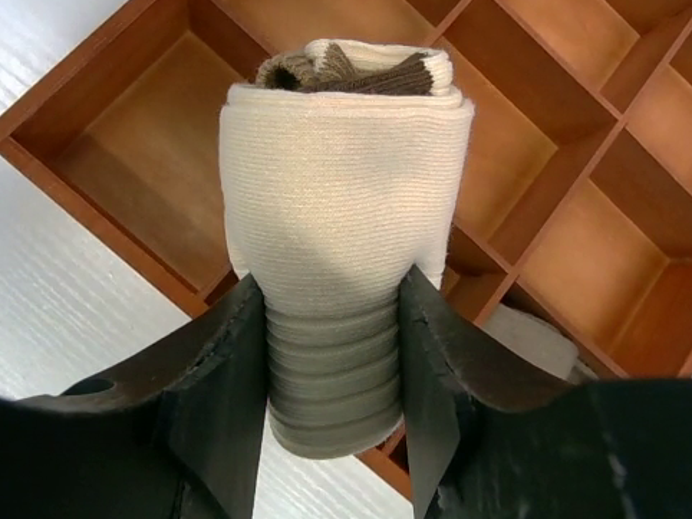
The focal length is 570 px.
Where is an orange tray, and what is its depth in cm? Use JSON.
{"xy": [583, 0], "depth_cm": 30.3}
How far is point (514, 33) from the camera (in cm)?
24.4
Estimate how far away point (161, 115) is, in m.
0.239
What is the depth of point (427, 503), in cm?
8.8
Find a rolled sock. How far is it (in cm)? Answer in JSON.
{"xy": [345, 170], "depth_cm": 11.4}
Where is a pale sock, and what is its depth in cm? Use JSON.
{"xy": [527, 337], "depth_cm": 22.5}
